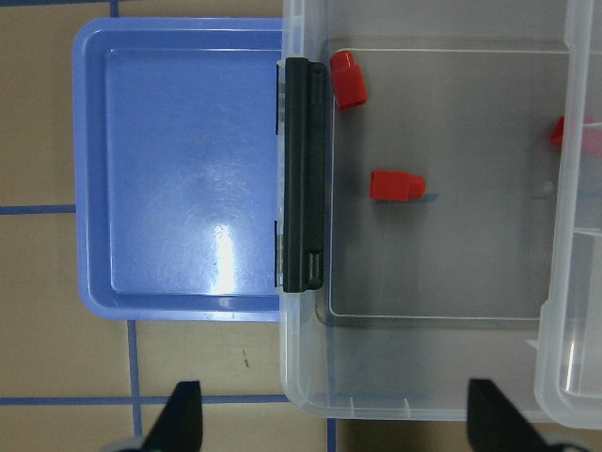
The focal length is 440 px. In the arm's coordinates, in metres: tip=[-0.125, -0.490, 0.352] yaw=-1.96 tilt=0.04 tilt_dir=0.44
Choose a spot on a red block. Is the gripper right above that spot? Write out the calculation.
Red block: pixel (389, 185)
Going straight down, the gripper lands at: (325, 281)
Offset right in the image ≈ 0.073 m
Offset up in the image ≈ 0.076 m
Image right, in the arm's axes = (cos(yaw), sin(yaw)) = (cos(-1.96), sin(-1.96)) = (-0.379, -0.925)
Image up, in the arm's axes = (-sin(yaw), cos(yaw)) = (0.925, -0.379)
Move = offset right · image right + offset up · image up = 0.073 · (-0.379, -0.925) + 0.076 · (0.925, -0.379) = (0.043, -0.096) m
Target = tip + move = (-0.125, -0.490) + (0.043, -0.096) = (-0.082, -0.586) m
Distance to move = √(0.043² + (-0.096)²) = 0.105 m
Lined up (within 0.02 m)? 0.105 ≥ 0.02, so no
